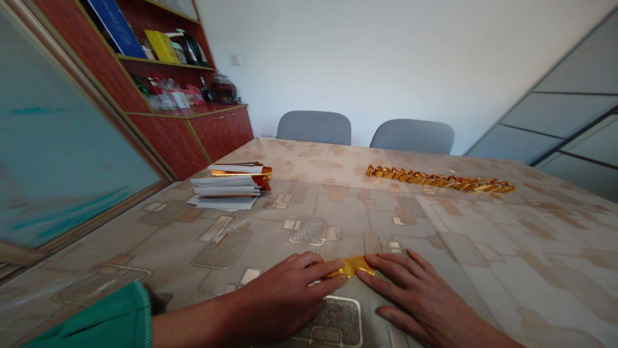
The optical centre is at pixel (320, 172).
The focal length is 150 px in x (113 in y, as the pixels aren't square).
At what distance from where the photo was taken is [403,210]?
0.382 m

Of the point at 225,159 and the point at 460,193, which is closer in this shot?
the point at 460,193

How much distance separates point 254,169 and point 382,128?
700 millimetres

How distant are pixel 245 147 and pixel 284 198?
407 millimetres

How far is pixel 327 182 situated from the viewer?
0.467m

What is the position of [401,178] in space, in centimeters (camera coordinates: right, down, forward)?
(26.4, 2.7, 49.8)

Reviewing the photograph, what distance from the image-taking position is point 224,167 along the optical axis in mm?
384

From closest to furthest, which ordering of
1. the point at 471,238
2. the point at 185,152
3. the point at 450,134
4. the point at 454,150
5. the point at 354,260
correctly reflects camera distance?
1. the point at 354,260
2. the point at 471,238
3. the point at 450,134
4. the point at 185,152
5. the point at 454,150

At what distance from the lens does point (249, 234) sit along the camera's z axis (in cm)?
29.5

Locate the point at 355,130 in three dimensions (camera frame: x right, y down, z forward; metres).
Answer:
(0.376, -0.593, 1.636)

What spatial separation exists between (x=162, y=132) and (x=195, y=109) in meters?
0.420

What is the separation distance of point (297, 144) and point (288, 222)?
0.516 metres

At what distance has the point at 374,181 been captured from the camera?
19.71 inches

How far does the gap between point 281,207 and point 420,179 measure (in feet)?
1.434

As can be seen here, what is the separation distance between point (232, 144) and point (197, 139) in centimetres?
41.1

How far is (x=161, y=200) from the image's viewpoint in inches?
13.98

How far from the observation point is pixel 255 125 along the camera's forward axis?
5.830ft

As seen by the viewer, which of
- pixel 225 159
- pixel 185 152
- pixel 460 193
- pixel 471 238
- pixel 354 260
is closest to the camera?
pixel 354 260

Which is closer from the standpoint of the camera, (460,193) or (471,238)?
(471,238)

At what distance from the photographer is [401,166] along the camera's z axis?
0.608 m

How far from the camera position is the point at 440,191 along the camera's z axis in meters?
0.469

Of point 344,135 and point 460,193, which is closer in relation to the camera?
point 460,193

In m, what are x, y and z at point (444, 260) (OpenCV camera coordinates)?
(0.223, 0.213, 0.275)
